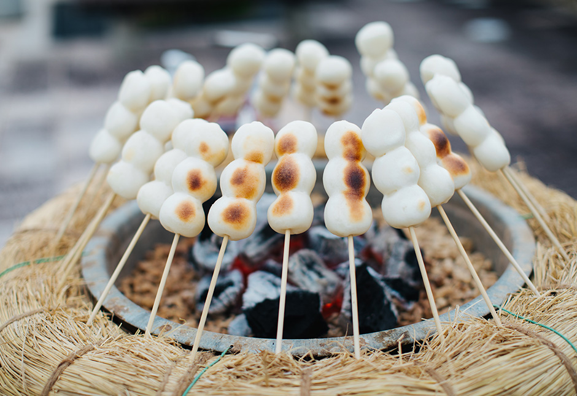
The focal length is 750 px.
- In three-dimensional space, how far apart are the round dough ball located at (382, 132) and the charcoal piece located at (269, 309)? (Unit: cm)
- 17.8 centimeters.
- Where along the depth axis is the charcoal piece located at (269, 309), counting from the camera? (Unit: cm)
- 61.2 centimeters.
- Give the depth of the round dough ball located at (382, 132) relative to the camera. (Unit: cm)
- 53.8 centimeters.
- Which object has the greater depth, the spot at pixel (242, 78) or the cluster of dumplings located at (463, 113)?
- The spot at pixel (242, 78).
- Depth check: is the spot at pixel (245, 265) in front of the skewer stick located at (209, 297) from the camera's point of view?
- No.
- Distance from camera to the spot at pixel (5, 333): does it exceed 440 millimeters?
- Yes.
